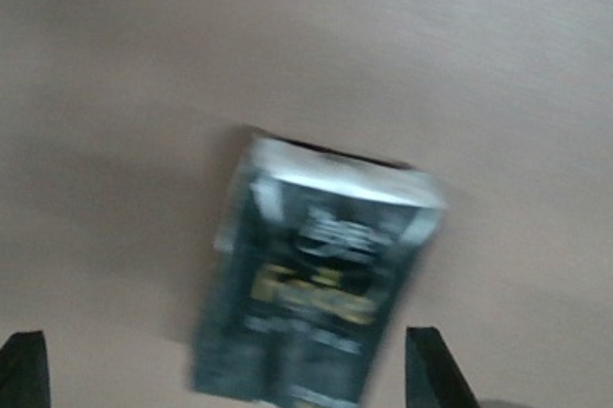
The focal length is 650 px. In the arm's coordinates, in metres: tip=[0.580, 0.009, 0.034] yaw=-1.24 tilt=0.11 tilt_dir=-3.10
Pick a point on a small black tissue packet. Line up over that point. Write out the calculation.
Small black tissue packet: pixel (326, 230)
Going straight down, the gripper lands at: (230, 320)
Error right in the picture ≈ 0.025 m
Error up in the picture ≈ 0.027 m
Picture right, in the arm's axes = (cos(yaw), sin(yaw)) = (cos(-1.24), sin(-1.24)) = (0.325, -0.946)
Picture up, in the arm's axes = (-sin(yaw), cos(yaw)) = (0.946, 0.325)
Move = error right * picture right + error up * picture up = 0.025 * (0.325, -0.946) + 0.027 * (0.946, 0.325) = (0.034, -0.015) m
New position = tip + move = (0.580, 0.009) + (0.034, -0.015) = (0.614, -0.006) m
Distance to move = sqrt(0.034^2 + (-0.015)^2) = 0.037 m
Lined up already (within 0.02 m)? 0.037 >= 0.02, so no
